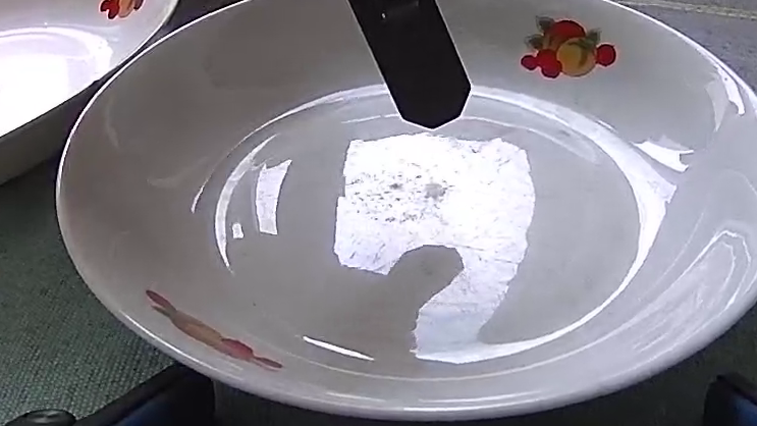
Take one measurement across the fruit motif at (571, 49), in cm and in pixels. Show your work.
Actual size: about 2.9 cm
Edges: (528, 46), (616, 54)
Size in pixels = sqrt((616 - 528)^2 + (54 - 46)^2) = 88 px
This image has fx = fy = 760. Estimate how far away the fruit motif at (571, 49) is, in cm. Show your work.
Distance = focal length * actual size / size in pixels = 760 * 2.9 / 88 = 25.0 cm
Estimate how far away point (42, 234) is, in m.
0.184
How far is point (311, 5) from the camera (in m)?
0.237
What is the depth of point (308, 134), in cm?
21.7
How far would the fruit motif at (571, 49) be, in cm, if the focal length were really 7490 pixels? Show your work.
Distance = focal length * actual size / size in pixels = 7490 * 2.9 / 88 = 246.8 cm
